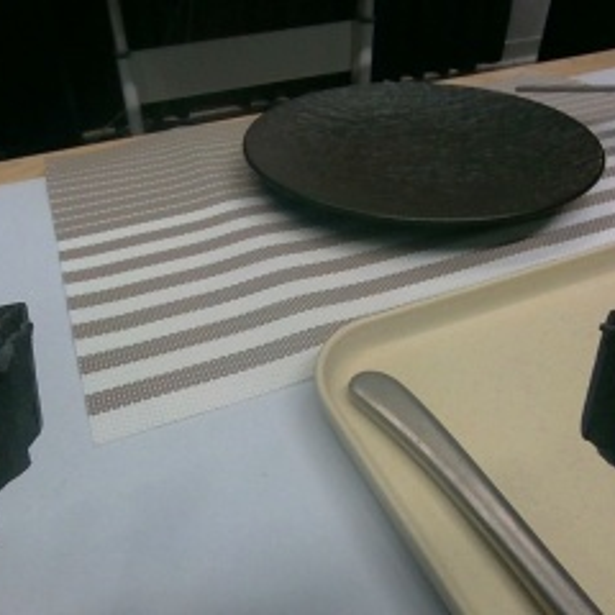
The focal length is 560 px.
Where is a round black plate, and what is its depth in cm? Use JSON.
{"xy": [411, 152], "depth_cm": 35.7}
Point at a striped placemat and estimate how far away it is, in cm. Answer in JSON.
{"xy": [216, 280], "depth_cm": 27.0}
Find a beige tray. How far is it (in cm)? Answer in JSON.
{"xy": [490, 347], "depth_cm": 22.0}
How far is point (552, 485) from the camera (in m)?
0.171
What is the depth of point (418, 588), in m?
0.152
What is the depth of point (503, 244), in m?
0.282
